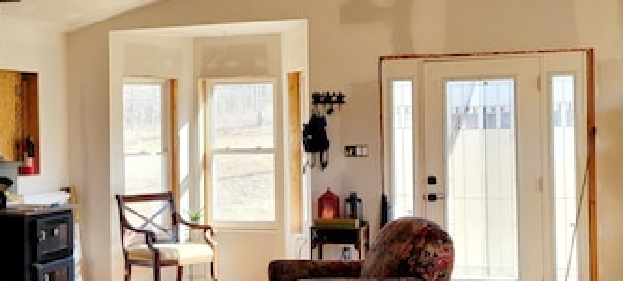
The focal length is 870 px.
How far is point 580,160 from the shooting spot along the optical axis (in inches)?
261

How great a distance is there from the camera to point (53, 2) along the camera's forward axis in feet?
22.1

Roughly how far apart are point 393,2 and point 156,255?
2.84m

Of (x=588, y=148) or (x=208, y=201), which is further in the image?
(x=208, y=201)

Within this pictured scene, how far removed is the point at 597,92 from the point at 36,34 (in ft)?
14.9

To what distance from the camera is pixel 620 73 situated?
653 centimetres

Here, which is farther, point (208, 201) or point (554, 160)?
point (208, 201)

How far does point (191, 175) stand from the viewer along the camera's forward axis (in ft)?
27.4

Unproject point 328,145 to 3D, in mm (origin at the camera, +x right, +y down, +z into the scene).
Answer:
(134, 39, 7090)

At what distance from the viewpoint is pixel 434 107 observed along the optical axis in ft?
22.6

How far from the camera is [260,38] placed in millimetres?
8142

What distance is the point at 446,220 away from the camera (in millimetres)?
6891

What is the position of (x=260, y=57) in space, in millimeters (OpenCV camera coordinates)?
(-476, -780, 8154)

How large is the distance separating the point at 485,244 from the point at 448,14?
181 cm

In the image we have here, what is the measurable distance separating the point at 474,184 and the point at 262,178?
2241mm

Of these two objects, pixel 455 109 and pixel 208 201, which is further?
pixel 208 201

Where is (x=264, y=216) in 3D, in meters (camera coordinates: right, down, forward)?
(-0.45, 0.72, 8.23)

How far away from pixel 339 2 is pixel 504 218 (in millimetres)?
2139

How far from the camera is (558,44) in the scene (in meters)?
6.66

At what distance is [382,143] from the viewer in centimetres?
701

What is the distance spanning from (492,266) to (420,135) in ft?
3.80
